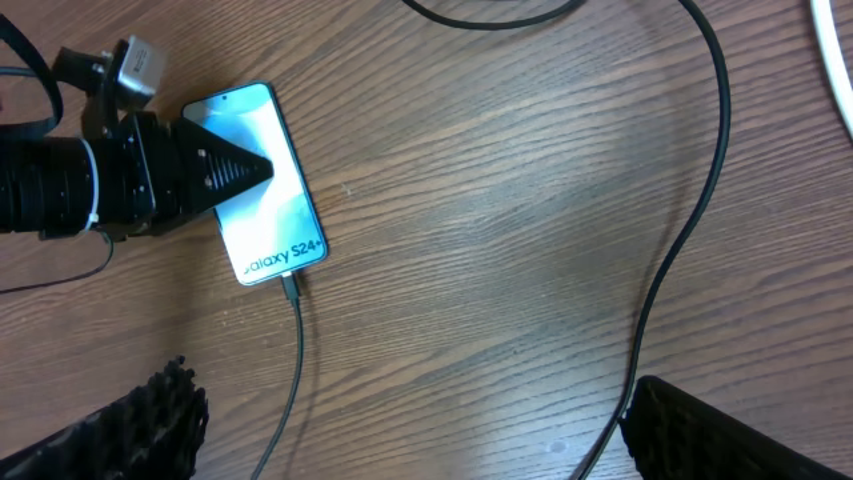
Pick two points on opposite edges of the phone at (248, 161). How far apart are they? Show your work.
Actual size ≈ 16.3 cm
Edge pixels: (224, 90), (285, 271)
Size in pixels = sqrt((285 - 224)^2 + (271 - 90)^2) = 191 px
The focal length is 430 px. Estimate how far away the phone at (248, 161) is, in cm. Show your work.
Depth = focal length * actual size / size in pixels = 430 * 16.3 / 191 = 36.7 cm
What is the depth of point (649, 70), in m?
0.287
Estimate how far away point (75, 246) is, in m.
0.447
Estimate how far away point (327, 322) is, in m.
0.374
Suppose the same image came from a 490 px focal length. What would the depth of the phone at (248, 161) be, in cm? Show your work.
Depth = focal length * actual size / size in pixels = 490 * 16.3 / 191 = 41.8 cm
